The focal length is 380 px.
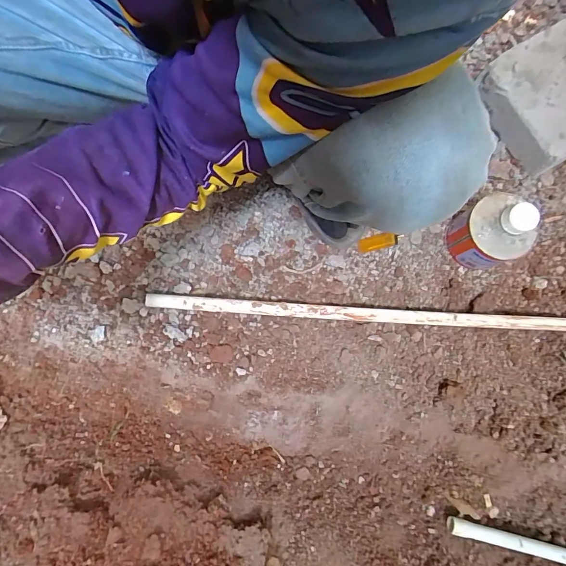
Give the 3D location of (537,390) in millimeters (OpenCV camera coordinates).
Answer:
(389, 163, 584)

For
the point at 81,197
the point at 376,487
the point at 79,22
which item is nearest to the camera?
the point at 81,197

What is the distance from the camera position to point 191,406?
23.45 inches

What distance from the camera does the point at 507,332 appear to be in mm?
594

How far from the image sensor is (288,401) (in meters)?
0.602

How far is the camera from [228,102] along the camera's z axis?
0.229 m

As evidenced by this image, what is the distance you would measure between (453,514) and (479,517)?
0.128ft

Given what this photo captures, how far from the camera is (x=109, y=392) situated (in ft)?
2.194

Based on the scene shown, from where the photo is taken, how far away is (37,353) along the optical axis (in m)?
0.650

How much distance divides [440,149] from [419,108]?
0.026 m

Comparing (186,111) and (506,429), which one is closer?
(186,111)

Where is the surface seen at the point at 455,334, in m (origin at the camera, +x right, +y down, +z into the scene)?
(0.268, 0.080, 0.596)

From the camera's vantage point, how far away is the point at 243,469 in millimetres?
644

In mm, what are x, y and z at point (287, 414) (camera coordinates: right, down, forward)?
(7, 215, 627)

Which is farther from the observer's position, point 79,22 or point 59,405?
point 59,405

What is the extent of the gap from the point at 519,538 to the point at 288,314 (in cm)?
50.4

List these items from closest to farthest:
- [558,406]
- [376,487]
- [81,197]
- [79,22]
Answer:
[81,197] < [79,22] < [558,406] < [376,487]

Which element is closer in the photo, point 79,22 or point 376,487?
point 79,22

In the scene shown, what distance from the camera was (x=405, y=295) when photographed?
1.994 feet

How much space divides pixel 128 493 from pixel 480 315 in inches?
23.91

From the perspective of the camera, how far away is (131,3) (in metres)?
0.218

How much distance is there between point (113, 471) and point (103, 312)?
0.871ft

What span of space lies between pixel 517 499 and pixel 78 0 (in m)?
0.882
